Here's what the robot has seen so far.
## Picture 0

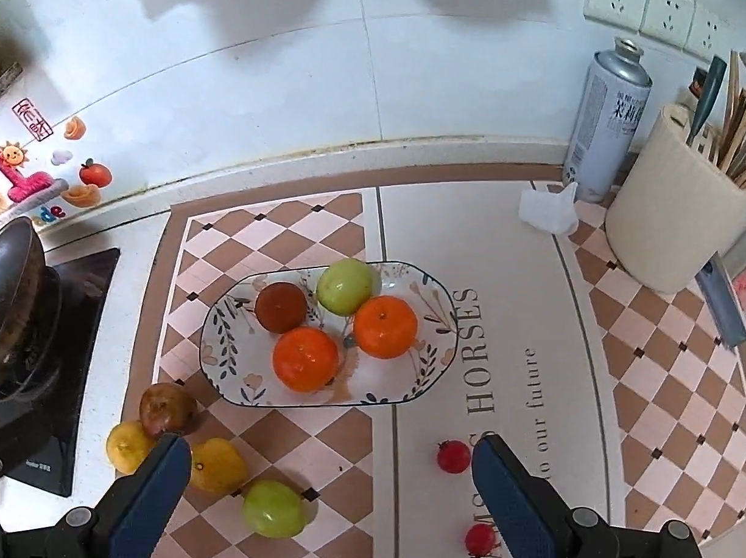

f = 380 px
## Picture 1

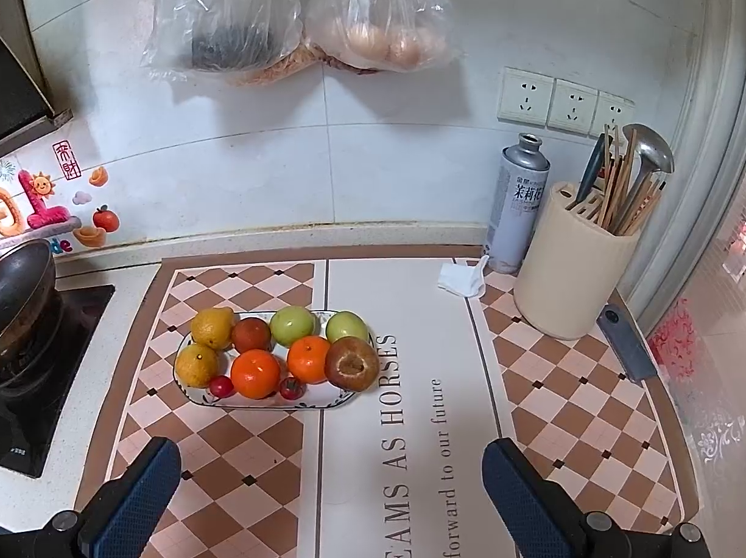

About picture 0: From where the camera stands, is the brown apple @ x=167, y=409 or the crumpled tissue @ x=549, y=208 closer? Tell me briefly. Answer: The brown apple is in front.
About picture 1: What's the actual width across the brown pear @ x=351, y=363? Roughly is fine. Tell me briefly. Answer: Around 63 mm across.
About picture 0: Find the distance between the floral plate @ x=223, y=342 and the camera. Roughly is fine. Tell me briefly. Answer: Depth: 428 mm.
